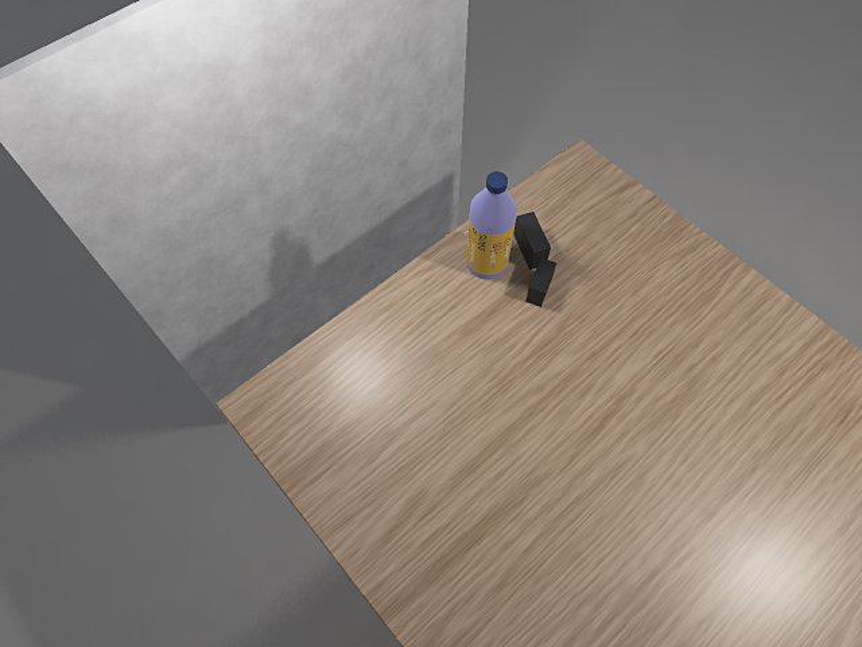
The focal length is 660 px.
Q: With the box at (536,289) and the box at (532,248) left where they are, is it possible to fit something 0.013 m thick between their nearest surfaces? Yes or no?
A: No
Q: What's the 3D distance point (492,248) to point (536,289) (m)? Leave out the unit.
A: 0.095
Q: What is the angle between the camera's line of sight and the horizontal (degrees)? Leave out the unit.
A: 62
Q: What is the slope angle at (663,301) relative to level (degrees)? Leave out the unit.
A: 0
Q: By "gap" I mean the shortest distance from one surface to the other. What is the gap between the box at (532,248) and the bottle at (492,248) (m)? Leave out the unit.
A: 0.027
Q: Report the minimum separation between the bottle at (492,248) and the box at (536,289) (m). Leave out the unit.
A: 0.050
